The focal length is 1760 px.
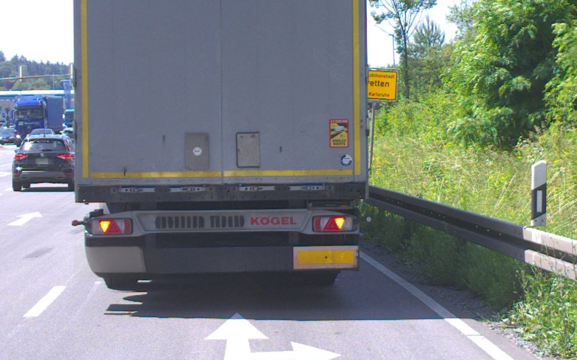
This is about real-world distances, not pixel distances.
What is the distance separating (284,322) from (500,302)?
8.18ft

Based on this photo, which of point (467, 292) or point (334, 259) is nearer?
point (334, 259)

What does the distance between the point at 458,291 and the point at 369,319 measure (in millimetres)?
2957

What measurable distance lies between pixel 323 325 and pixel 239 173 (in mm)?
1579

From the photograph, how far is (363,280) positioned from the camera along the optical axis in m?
18.6

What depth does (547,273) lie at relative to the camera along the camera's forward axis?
578 inches

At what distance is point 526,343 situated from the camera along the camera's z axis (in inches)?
524

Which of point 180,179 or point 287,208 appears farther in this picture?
point 287,208

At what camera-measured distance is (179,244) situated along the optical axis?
16160 mm

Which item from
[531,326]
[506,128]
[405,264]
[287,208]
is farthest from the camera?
[506,128]

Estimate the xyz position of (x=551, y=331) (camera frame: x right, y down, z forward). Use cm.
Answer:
(196, 113, 1306)

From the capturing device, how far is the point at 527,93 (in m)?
36.9

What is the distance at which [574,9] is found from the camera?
3676 centimetres

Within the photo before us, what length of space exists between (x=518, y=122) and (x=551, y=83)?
3.63 feet

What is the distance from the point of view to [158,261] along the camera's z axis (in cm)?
1519

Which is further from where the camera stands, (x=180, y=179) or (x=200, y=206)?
(x=200, y=206)

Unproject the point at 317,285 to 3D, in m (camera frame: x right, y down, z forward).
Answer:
(0.30, 1.08, 17.97)

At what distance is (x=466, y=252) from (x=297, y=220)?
3.29 m

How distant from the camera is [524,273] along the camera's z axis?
15309 mm

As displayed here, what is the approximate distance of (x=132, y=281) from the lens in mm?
17841

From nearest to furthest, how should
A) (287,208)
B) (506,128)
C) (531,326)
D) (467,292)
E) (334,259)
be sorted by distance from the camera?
(531,326) → (334,259) → (467,292) → (287,208) → (506,128)

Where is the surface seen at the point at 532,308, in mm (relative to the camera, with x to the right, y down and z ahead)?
(2022, 1059, 14520)

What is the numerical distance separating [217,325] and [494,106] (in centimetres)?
2440
